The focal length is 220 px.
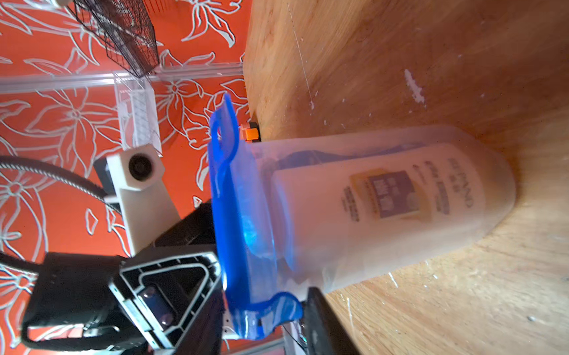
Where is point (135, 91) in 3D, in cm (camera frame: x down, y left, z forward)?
(-28.7, 53.3, 74.8)

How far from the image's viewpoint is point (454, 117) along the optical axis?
5.68 inches

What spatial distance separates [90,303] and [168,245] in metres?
0.101

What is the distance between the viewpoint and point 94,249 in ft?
2.428

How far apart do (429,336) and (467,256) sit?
81mm

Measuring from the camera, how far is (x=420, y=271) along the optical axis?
187 millimetres

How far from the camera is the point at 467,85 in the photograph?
0.441 feet

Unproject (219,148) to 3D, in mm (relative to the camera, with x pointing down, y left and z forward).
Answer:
(-11, 26, 86)

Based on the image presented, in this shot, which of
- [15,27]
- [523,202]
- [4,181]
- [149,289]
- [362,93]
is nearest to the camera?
[523,202]

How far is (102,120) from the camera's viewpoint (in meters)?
0.773

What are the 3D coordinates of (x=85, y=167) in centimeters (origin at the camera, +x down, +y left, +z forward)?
(-3.4, 72.1, 74.9)

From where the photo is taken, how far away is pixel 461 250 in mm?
153

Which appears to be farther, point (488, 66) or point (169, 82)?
point (169, 82)

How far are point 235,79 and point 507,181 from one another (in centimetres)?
94.3

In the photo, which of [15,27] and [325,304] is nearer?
[325,304]

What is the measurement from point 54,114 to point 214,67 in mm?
596

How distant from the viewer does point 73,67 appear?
69.7 cm

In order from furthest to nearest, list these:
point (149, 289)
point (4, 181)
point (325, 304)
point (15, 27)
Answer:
point (4, 181) > point (15, 27) > point (149, 289) > point (325, 304)

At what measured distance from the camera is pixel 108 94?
0.784 m

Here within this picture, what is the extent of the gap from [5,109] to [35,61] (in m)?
0.225

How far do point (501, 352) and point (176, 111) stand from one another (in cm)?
96.0

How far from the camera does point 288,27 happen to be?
374mm

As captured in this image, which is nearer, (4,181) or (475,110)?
(475,110)
